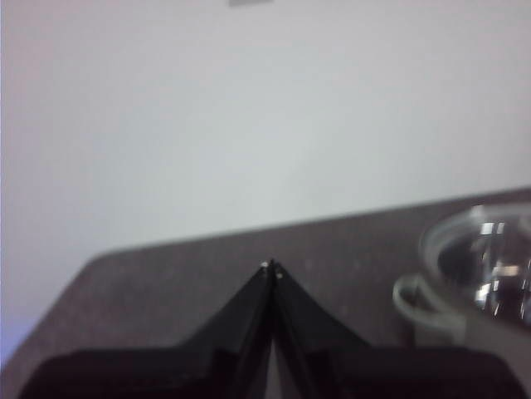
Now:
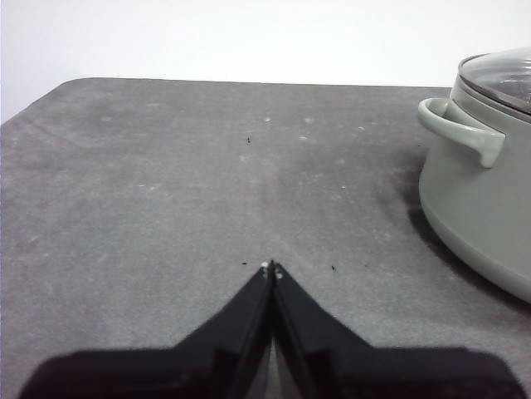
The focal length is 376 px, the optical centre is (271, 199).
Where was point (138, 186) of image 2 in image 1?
hidden
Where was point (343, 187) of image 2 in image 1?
hidden
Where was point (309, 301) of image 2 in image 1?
on the gripper
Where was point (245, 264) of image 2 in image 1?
out of view
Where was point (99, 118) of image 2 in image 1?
[125, 299]
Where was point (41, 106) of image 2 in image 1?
[72, 294]
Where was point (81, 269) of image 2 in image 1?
out of view
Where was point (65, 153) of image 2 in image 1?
[100, 347]
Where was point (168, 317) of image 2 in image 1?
out of view
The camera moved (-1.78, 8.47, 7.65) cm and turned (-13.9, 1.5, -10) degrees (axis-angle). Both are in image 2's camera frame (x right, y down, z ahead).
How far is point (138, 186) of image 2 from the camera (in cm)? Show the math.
Match in image 1: hidden, so can't triangulate
Estimated depth: about 40.3 cm
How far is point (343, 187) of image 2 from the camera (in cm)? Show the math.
Match in image 1: hidden, so can't triangulate
Estimated depth: about 41.9 cm
